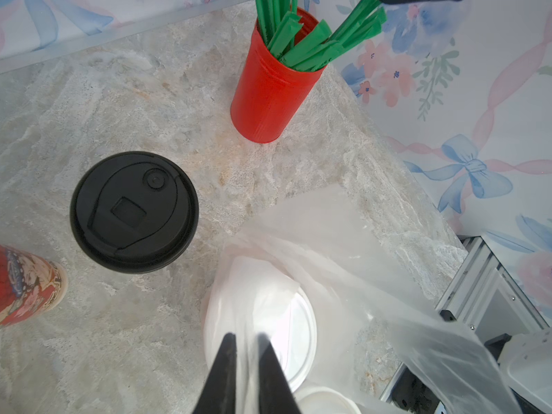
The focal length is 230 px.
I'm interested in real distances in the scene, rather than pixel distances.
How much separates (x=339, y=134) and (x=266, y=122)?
0.191 m

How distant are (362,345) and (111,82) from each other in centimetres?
56.5

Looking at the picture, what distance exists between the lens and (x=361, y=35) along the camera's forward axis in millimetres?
264

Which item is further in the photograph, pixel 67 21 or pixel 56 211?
pixel 67 21

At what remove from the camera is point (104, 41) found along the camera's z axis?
356mm

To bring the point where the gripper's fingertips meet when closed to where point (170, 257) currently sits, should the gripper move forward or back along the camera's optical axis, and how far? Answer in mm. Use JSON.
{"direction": "forward", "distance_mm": 69}

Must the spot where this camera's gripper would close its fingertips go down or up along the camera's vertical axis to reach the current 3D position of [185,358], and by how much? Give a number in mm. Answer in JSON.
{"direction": "down", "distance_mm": 135}

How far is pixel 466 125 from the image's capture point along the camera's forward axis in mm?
498

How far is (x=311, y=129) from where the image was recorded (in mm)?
472

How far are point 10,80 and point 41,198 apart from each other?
17.2 cm

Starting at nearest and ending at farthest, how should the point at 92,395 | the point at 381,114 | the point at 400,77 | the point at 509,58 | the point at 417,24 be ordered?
the point at 92,395 → the point at 509,58 → the point at 417,24 → the point at 400,77 → the point at 381,114

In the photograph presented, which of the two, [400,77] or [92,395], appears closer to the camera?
[92,395]

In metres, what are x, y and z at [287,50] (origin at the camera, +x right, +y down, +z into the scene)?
(0.013, -0.180, 0.292)

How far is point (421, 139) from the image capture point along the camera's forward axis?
568 mm

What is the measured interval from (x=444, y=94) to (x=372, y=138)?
0.463 ft

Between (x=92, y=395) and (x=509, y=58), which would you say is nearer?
(x=92, y=395)

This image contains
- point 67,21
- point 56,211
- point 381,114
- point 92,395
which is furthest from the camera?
point 381,114

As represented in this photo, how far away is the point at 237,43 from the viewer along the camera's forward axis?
46.2 cm

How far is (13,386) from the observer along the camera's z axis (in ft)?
0.712

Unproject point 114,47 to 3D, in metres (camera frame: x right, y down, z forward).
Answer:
(-0.269, -0.248, 0.359)

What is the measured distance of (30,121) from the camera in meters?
0.284

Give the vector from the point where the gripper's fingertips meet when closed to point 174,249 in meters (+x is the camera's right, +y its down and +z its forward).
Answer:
(-0.065, -0.022, 0.071)

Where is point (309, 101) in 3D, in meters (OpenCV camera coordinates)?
(0.065, -0.202, 0.492)

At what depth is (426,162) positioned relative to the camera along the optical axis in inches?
23.09

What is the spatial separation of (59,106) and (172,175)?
293mm

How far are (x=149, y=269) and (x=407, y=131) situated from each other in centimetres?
61.2

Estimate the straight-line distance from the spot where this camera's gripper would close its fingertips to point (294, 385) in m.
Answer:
0.104
